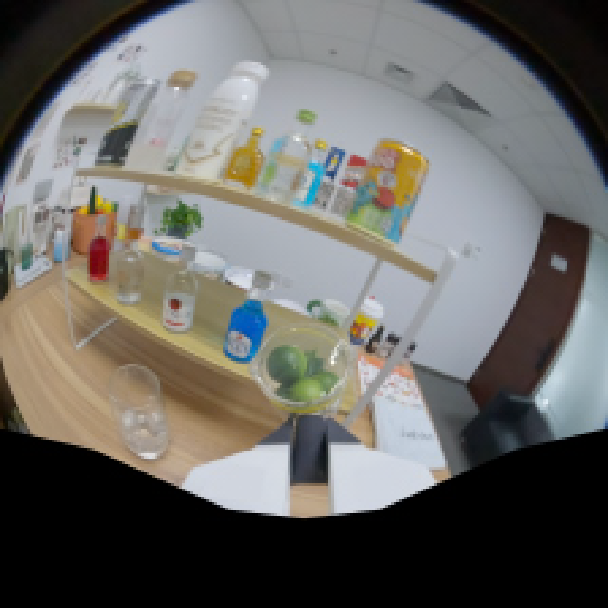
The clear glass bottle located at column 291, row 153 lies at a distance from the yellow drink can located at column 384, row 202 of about 88mm.
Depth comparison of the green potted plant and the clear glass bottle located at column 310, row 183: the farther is the green potted plant.
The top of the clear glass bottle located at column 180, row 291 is 236mm above the tabletop.
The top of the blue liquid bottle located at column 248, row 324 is 254mm above the tabletop.
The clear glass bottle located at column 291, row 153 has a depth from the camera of 172mm.
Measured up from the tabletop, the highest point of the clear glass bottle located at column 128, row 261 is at 233mm.
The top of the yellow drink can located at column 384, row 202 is 415mm above the tabletop.
